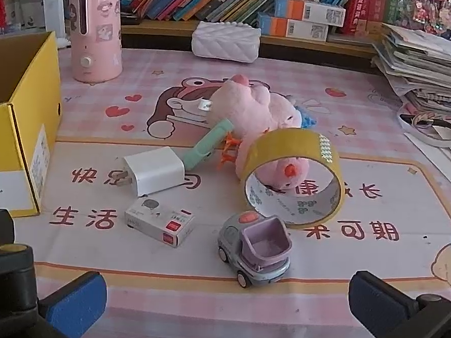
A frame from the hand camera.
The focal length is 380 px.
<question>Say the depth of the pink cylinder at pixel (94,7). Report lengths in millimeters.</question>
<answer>499 mm</answer>
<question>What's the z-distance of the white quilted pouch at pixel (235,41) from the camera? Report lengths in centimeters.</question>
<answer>64.9 cm</answer>
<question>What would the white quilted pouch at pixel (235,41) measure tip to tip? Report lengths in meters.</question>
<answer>0.122 m</answer>
